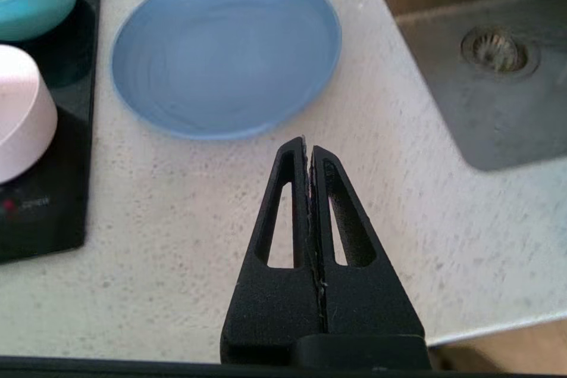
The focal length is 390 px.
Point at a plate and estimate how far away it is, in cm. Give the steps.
Pixel: (225, 50)
Edge pixels: (112, 52), (340, 52)
Size in pixels = 340 − 112 = 228 px
Physical size ≈ 19.6 cm
Depth = focal length × physical size / size in pixels = 390 × 19.6 / 228 = 33.5 cm
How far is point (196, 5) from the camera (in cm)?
38.5
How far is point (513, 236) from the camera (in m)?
0.258
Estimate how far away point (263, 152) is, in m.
0.304
